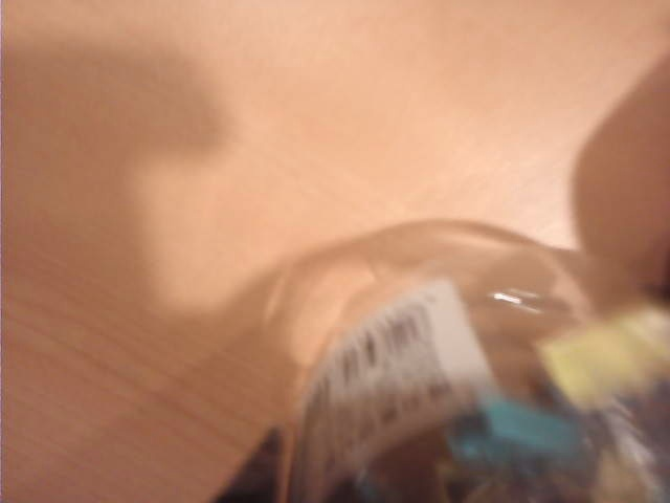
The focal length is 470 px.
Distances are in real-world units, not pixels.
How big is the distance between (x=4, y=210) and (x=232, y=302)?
66 mm

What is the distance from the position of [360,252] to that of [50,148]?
0.086 metres

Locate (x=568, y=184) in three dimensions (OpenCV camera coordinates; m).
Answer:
(0.058, -0.018, 0.124)

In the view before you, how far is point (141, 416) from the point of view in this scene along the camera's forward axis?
0.135 metres

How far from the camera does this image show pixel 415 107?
0.121 meters

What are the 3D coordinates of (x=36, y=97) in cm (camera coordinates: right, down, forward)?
(-8.0, -4.0, 12.3)

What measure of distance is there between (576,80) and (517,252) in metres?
0.045

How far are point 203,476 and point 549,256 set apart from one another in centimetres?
11.4

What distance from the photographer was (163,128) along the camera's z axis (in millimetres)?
123

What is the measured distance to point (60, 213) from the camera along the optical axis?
12.7 centimetres

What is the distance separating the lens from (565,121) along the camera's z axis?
0.121m

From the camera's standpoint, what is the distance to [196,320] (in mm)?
130

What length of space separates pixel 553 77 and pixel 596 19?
0.054ft

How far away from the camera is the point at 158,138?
123mm

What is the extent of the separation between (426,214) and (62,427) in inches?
4.70

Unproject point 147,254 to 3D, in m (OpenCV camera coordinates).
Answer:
(-0.053, 0.000, 0.128)

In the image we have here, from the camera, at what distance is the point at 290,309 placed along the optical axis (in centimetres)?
13.0

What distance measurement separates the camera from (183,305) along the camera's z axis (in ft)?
0.425
